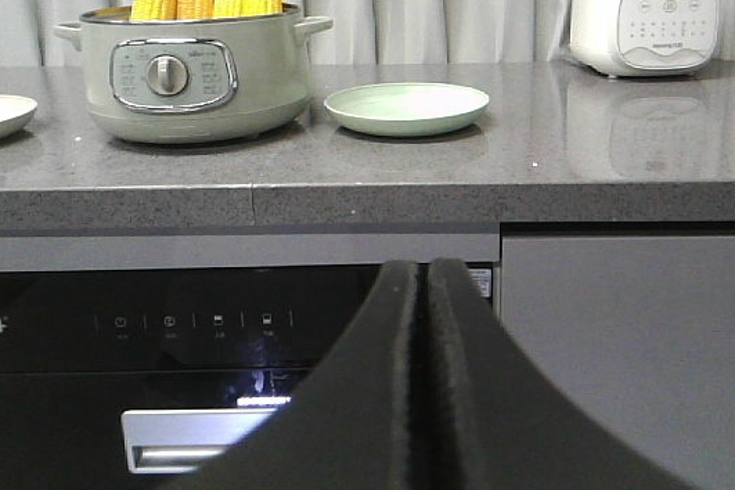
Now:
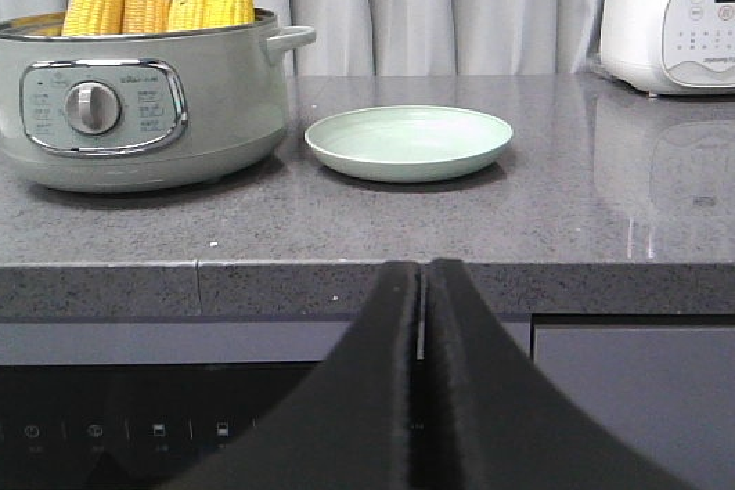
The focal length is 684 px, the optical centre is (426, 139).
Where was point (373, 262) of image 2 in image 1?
[381, 184]
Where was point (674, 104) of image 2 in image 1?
[630, 84]
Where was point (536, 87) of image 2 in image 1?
[516, 72]
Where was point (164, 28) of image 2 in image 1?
[211, 17]
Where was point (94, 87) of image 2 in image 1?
[169, 60]
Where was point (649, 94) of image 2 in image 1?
[609, 76]
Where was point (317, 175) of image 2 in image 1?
[334, 133]
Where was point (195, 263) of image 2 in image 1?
[251, 186]
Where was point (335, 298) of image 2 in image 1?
[353, 211]
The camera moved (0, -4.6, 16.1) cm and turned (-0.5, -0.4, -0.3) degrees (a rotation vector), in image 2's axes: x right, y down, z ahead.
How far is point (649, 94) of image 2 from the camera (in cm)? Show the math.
Same point in image 1: (609, 76)
Lens distortion: small
Corrected for the turn = (609, 76) rotated by (0.5, 0.4, 0.3) degrees = (615, 71)
Shift in x = 615 - 649 = -34 px
Pixels from centre = 615 - 426 = 189 px
Depth = (focal length * move right - pixels from centre * move ahead) / shift = (684 * 0 - 189 * 16.1) / (-34) = (0 - 3042.9) / (-34) = -3042.9 / (-34) = 89.5 cm
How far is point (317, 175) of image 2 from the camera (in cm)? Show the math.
Same point in image 1: (334, 133)
Lens distortion: small
Corrected for the turn = (334, 133) rotated by (0.5, 0.4, 0.3) degrees = (339, 127)
Shift in y = 127 - 175 = -48 px
Pixels from centre = 127 - 139 = -12 px
Depth = (focal length * move down - pixels from centre * move ahead) / shift = (684 * (-4.6) - (-12) * 16.1) / (-48) = (-3146.4 - (-193.2)) / (-48) = -2953.2 / (-48) = 61.5 cm
